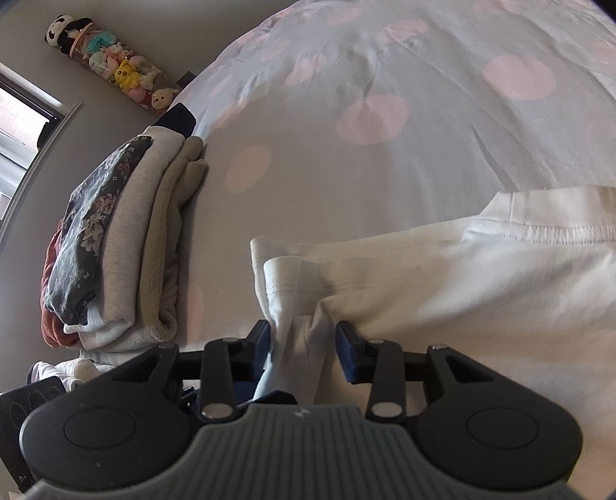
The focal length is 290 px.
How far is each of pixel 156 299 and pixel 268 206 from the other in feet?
0.47

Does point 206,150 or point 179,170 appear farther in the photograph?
point 206,150

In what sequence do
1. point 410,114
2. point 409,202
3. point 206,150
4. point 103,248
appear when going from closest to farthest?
point 409,202 < point 410,114 < point 103,248 < point 206,150

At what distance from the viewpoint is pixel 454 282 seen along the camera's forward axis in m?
0.12

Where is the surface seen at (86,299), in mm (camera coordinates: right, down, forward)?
(-211, 40, 220)

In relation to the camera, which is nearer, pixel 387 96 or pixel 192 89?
pixel 387 96

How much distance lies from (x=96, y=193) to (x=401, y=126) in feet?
1.13

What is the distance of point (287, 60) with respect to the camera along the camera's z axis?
0.40 m

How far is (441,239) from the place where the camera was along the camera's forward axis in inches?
5.61

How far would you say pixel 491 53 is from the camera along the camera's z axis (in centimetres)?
18.3

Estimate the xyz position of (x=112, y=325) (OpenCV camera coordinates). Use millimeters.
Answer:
(-215, 74, 265)

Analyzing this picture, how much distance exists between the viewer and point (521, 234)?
4.16 inches

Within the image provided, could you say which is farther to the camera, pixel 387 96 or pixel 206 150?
pixel 206 150

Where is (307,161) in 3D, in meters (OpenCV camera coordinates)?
(0.003, -0.093, 0.264)

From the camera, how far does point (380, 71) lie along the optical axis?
0.26 metres

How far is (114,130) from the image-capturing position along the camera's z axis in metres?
1.35

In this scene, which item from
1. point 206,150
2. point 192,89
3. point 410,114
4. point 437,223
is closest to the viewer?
point 437,223

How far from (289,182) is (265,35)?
59.2cm

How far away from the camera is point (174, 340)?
28.4cm

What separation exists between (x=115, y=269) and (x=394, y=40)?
0.41 m

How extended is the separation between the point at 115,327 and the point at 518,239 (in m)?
0.36

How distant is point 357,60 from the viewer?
0.949ft

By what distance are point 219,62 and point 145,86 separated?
1099 mm
